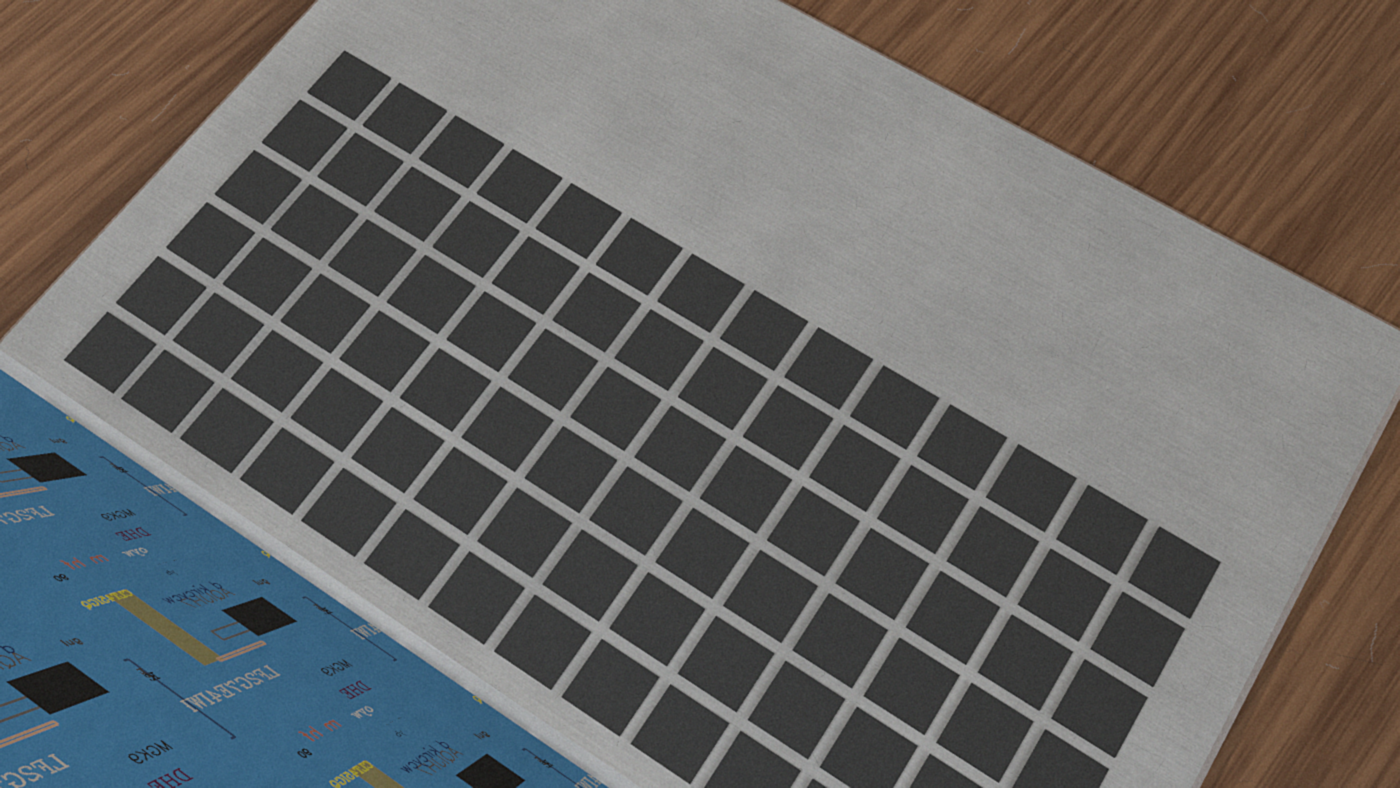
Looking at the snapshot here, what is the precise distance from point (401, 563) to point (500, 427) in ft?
0.133

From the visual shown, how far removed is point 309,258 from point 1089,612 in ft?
0.696

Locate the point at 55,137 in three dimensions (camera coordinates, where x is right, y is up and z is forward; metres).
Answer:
(-0.178, 0.071, 0.405)

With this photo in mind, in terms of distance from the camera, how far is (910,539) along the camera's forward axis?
1.139ft

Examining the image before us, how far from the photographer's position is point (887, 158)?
0.388 meters

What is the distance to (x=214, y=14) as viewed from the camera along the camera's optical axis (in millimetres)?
421

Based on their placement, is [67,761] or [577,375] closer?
[67,761]

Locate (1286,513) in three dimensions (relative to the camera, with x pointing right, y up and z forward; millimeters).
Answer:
(140, -29, 350)

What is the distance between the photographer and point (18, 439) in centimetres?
32.6

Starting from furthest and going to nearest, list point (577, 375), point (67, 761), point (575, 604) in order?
point (577, 375)
point (575, 604)
point (67, 761)

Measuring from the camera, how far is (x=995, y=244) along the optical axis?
1.239ft

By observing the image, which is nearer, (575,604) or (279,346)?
(575,604)

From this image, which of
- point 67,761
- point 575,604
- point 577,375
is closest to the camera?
point 67,761

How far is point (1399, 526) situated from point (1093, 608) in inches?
3.37

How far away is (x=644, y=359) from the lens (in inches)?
14.34

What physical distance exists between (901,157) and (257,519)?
0.617 ft

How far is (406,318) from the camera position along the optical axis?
370 mm

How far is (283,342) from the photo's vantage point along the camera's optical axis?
366mm

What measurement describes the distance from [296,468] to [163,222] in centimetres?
8.0

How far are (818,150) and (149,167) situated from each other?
0.183 m

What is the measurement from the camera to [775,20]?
1.329ft

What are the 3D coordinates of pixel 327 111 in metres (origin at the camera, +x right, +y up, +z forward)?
(-0.100, 0.076, 0.394)

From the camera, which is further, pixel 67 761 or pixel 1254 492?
pixel 1254 492
